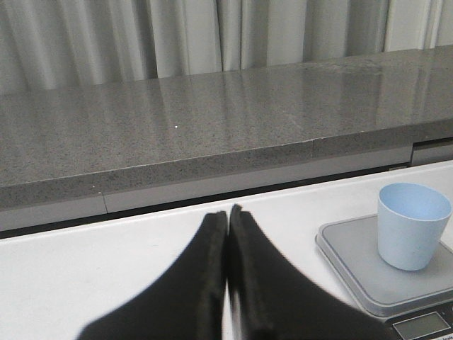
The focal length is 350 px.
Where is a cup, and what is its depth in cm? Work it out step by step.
Location: (414, 212)
Opposite edges: (414, 183), (414, 270)
Size in pixels = 270 − 183 = 87 px
True size ≈ 10.0 cm
Distance from the camera = focal length × true size / size in pixels = 350 × 10.0 / 87 = 40.2 cm
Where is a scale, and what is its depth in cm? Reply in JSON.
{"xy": [413, 301], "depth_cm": 37.8}
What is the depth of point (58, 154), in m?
0.636
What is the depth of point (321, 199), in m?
0.615
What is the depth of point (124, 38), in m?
1.065
